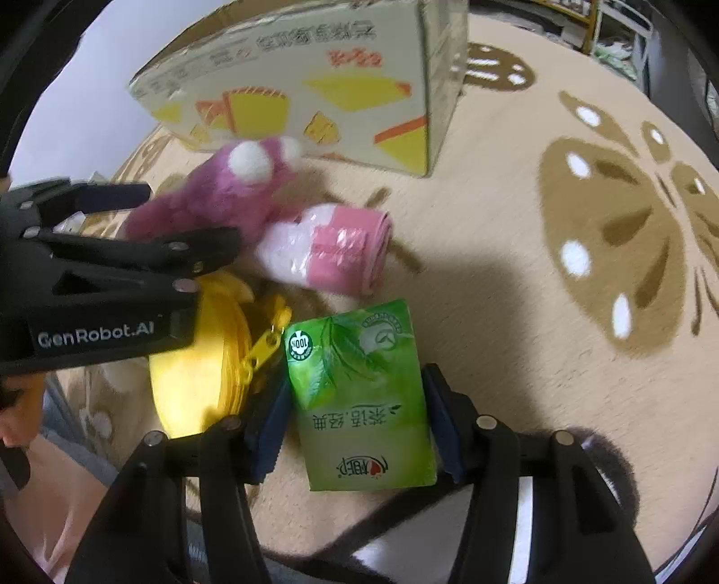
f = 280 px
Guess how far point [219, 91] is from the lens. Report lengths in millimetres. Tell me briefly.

The depth of point [219, 91] is 121 mm.

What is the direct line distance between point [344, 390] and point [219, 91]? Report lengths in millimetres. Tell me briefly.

The vector from point [344, 390] to point [219, 91] has a length of 184 mm.

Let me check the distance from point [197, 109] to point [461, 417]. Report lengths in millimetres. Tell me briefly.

distance from point [197, 109] to point [461, 417] is roughly 240 mm

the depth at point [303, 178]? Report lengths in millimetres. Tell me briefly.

From where the picture was taken, point [303, 178] is about 171 mm away.

